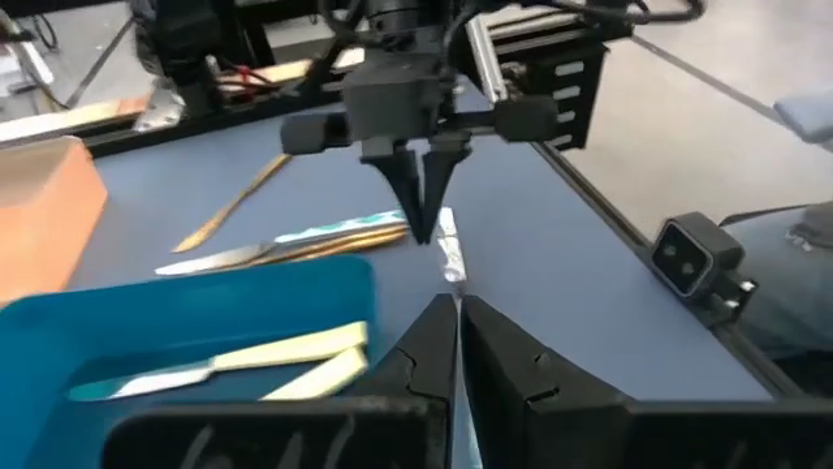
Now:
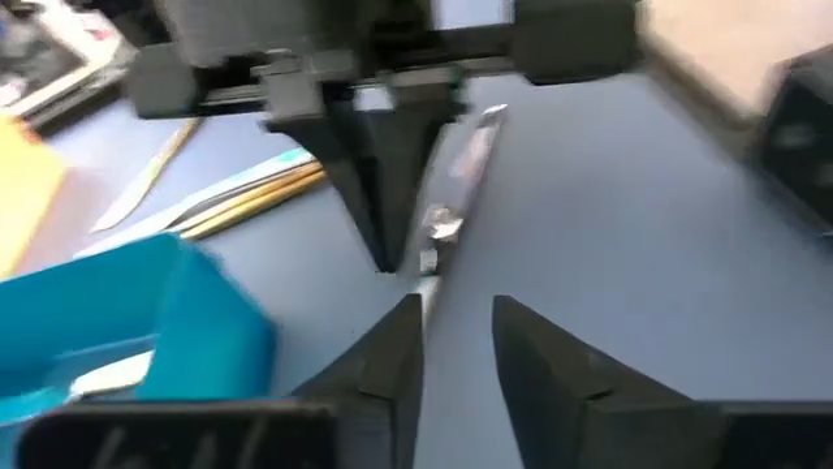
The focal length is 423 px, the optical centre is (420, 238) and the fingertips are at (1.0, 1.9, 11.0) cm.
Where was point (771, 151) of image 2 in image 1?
[657, 255]
